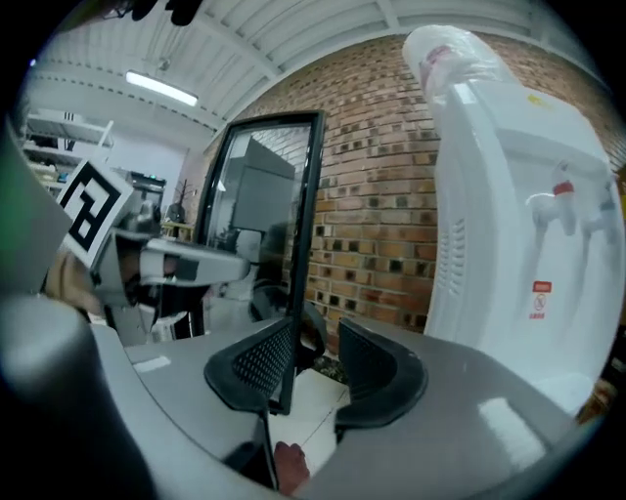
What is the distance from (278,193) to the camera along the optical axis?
394 mm

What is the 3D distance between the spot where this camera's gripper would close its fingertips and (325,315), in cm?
58.0

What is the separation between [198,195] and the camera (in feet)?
6.80

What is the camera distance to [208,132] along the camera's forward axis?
7.229ft

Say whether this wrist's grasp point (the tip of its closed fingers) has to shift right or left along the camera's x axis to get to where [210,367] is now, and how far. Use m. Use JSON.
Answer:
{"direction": "left", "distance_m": 0.032}

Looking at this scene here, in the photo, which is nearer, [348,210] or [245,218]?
[245,218]

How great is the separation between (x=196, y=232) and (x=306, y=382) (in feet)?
2.44

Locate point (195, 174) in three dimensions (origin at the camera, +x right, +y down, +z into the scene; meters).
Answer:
(-2.537, -1.534, 2.442)

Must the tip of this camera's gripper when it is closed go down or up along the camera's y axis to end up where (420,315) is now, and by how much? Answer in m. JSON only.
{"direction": "down", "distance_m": 0.189}

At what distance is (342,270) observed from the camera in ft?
1.96

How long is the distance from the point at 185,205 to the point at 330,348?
357.9 centimetres

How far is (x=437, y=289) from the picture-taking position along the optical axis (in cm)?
26.2

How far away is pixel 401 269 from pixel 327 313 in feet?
1.19

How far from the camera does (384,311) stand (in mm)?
491

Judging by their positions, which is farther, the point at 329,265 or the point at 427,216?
the point at 329,265

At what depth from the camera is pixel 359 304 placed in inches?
21.51

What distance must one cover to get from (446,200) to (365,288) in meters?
0.41

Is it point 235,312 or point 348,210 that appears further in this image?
point 348,210

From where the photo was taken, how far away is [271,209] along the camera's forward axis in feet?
1.29

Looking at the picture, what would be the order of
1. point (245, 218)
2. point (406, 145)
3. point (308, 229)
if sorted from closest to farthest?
1. point (308, 229)
2. point (245, 218)
3. point (406, 145)

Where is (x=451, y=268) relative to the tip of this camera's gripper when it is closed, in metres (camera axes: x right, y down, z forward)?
(0.242, -0.016, 0.093)

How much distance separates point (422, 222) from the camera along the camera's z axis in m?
0.45

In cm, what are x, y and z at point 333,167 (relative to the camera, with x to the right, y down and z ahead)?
(8.8, -38.2, 66.1)

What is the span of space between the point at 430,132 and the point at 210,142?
3.58m

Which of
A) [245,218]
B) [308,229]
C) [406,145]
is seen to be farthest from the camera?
[406,145]

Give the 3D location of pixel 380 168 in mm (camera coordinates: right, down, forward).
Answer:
(268, -321, 538)

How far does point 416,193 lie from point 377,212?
163 mm
